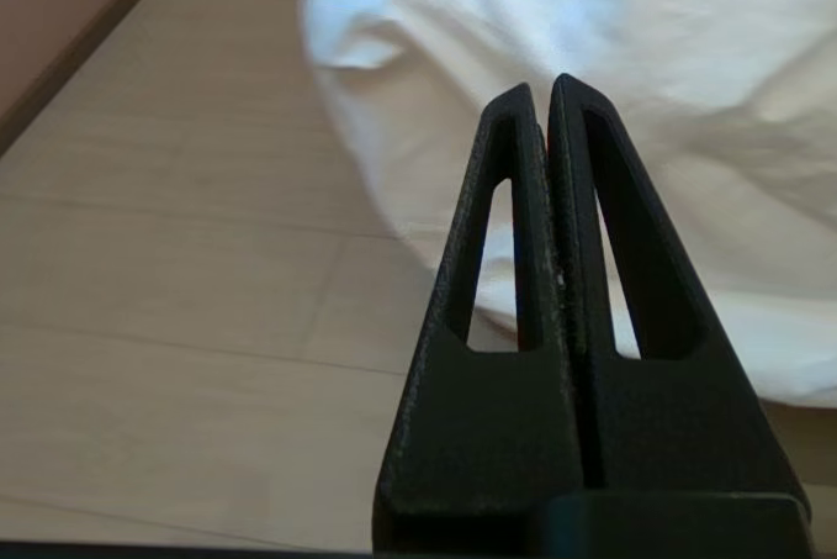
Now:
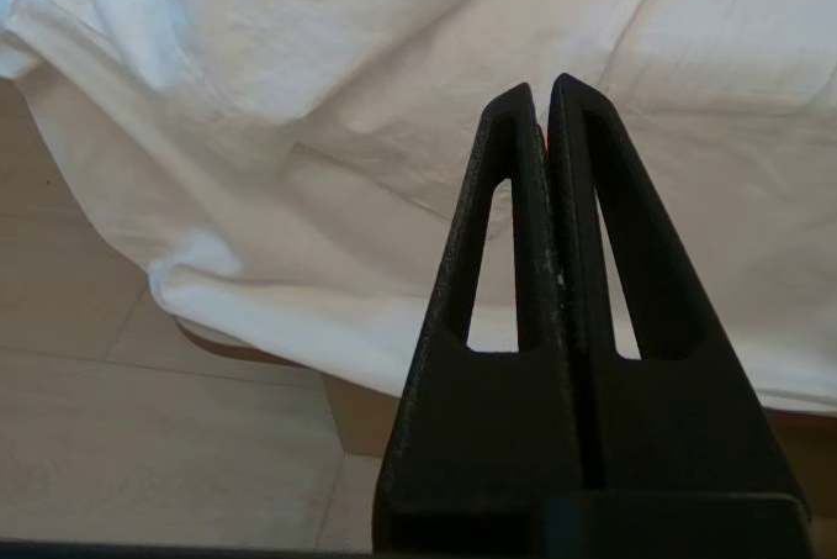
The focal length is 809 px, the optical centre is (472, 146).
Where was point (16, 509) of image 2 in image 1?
[238, 507]
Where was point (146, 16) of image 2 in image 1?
[548, 5]
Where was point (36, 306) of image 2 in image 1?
[219, 305]
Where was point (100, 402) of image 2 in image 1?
[302, 401]
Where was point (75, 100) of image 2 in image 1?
[429, 90]
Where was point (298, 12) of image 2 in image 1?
[739, 1]
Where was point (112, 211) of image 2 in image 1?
[421, 205]
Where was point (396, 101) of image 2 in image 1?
[814, 91]
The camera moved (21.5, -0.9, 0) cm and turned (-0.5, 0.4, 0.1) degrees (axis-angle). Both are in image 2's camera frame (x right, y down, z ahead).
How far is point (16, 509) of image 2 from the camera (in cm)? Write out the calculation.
Same point in image 1: (238, 507)
Lens distortion: small
With the camera's turn undone = (238, 507) rotated by (0.5, -0.4, -0.1) degrees = (233, 500)
Parallax in x = 233 - 16 = 217 px
Pixels from centre = 233 - 472 = -239 px
Depth = (focal length * move right - pixels from centre * move ahead) / parallax = (809 * 21.5 - (-239) * 0) / 217 = (17393.5 - 0) / 217 = 17393.5 / 217 = 80.2 cm
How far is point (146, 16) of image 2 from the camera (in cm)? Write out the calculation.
Same point in image 1: (548, 5)
Lens distortion: small
With the camera's turn undone = (548, 5) rotated by (0.5, -0.4, -0.1) degrees = (542, -2)
Parallax in x = 542 - 146 = 396 px
Pixels from centre = 542 - 472 = 70 px
Depth = (focal length * move right - pixels from centre * move ahead) / parallax = (809 * 21.5 - 70 * 0) / 396 = (17393.5 - 0) / 396 = 17393.5 / 396 = 43.9 cm
